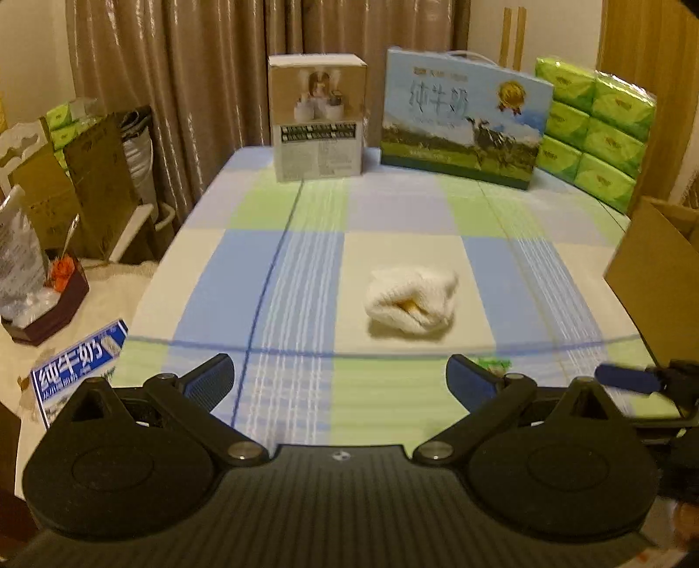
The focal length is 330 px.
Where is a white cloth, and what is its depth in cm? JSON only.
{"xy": [413, 300], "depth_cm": 25.4}
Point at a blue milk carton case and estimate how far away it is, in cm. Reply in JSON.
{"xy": [455, 115], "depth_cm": 44.2}
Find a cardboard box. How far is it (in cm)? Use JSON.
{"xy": [98, 190], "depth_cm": 78.3}
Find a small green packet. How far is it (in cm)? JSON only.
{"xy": [566, 125], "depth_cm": 47.9}
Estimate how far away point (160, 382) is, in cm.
8.6
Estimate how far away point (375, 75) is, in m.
1.097
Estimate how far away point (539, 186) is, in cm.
51.6
